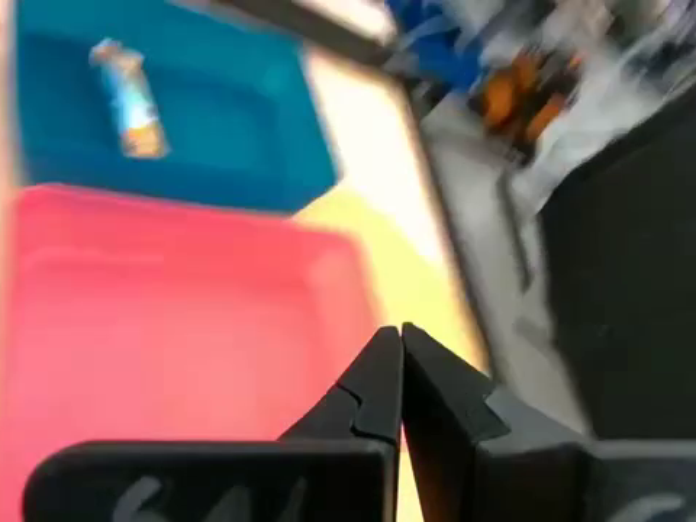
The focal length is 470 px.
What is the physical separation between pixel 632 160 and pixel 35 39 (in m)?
2.45

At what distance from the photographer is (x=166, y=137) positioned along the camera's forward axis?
40.4cm

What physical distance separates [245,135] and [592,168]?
2387 mm

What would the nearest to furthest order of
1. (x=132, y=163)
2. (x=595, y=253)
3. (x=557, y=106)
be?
(x=132, y=163), (x=595, y=253), (x=557, y=106)

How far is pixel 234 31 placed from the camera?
42.8 cm

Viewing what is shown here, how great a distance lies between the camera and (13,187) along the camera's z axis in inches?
12.48

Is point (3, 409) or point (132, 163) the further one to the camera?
point (132, 163)

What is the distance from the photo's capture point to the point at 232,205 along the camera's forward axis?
383mm

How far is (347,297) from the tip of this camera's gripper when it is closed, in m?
0.30

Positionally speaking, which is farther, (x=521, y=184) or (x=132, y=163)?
(x=521, y=184)

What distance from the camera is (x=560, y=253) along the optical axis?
2.24 metres

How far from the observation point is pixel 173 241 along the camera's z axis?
1.118ft

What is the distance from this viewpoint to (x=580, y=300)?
2.01 metres

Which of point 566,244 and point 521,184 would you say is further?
point 521,184

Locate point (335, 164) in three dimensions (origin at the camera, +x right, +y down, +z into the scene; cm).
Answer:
(-1.1, -8.7, 42.4)

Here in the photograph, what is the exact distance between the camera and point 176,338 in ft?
1.10

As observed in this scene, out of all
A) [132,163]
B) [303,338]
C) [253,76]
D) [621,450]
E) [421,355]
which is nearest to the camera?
[621,450]

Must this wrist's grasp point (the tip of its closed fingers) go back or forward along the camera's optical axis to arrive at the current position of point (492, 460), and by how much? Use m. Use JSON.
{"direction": "back", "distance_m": 0.056}

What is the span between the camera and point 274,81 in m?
0.48

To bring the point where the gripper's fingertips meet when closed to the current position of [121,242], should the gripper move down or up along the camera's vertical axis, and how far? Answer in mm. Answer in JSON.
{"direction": "up", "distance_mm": 32}

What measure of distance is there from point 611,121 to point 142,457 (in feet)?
15.94

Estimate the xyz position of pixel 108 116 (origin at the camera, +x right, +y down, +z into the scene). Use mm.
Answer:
(-194, -116, 377)

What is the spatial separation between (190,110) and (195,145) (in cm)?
3.9

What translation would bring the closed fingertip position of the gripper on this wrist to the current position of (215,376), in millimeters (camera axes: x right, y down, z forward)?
(-108, 65, 232)

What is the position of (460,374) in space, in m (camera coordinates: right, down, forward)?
(0.019, 0.019, 0.078)

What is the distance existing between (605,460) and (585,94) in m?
4.68

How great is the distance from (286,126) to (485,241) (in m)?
1.76
